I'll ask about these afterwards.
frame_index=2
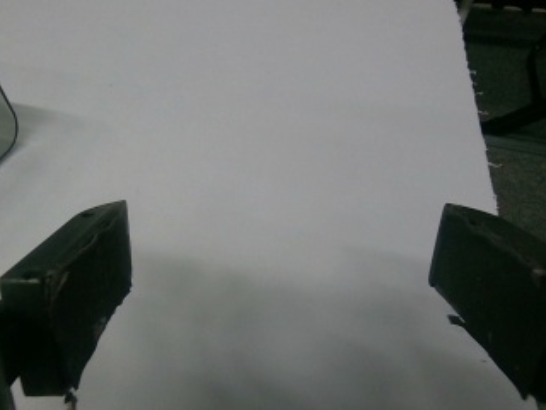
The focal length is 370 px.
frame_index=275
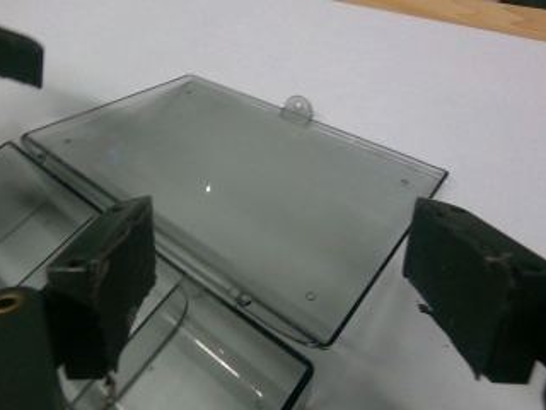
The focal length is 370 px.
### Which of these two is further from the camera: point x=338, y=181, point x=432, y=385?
Point x=338, y=181

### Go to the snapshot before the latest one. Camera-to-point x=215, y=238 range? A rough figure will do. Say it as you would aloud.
Six inches

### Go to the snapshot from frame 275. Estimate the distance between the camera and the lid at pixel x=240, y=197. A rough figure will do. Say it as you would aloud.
Eight inches

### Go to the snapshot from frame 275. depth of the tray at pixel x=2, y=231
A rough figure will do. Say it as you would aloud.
Eight inches

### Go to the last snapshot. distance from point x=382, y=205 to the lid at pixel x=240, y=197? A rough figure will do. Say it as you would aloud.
Three inches

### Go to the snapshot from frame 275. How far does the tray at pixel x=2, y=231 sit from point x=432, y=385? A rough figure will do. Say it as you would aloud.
Nine inches

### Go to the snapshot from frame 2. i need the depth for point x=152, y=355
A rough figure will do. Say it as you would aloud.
Five inches

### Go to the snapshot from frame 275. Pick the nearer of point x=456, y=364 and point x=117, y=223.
Point x=117, y=223

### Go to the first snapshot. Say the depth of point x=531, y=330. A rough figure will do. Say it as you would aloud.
Three inches

